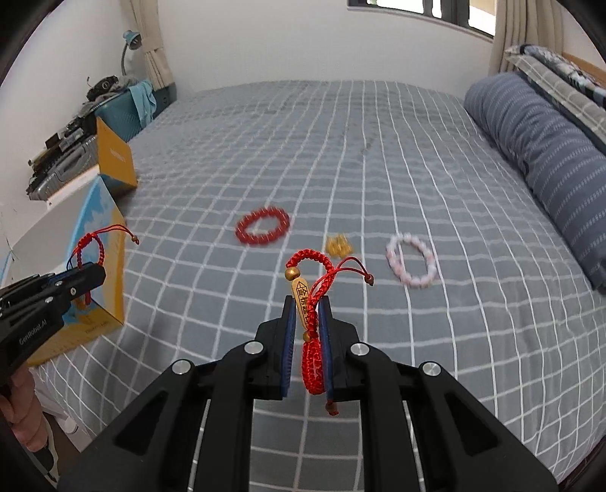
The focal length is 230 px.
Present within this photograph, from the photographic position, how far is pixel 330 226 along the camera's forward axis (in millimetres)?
317

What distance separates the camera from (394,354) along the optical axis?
19.6 cm

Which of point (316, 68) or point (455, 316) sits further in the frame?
point (316, 68)

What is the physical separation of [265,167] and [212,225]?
0.606 feet

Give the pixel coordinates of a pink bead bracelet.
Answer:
[412, 259]

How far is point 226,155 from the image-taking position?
0.514 meters

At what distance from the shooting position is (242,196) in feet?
1.256

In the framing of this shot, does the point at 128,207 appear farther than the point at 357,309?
Yes

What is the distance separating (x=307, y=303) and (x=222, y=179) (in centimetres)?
39.2

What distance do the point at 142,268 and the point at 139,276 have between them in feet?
0.046

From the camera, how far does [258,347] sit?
0.241 feet

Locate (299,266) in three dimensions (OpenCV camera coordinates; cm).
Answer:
(-1.2, 2.3, 27.0)

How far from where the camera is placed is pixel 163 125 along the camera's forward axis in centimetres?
80.0

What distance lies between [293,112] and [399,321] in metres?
0.739

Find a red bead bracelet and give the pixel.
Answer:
(263, 226)

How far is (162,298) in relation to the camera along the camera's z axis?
0.807 ft

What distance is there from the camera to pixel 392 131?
0.585 m

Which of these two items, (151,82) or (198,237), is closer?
(198,237)

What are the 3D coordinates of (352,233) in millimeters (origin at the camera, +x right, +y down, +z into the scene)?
(57, -18, 306)

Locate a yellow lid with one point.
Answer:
[115,162]
